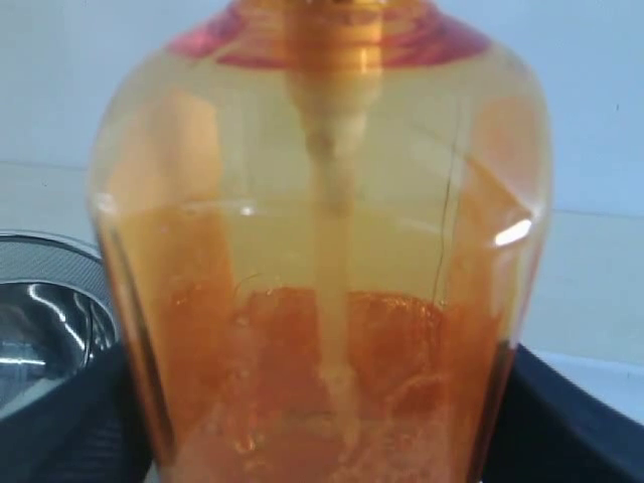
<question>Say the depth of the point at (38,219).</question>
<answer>44.5 centimeters.</answer>
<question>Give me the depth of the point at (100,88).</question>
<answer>48.8 centimeters.</answer>
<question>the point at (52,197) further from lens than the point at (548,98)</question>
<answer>Yes.</answer>
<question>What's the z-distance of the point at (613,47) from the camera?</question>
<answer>38.0 centimeters.</answer>
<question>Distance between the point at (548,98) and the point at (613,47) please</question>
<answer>5.5 centimeters.</answer>
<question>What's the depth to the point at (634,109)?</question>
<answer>40.0 centimeters.</answer>
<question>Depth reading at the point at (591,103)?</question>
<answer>40.4 centimeters.</answer>
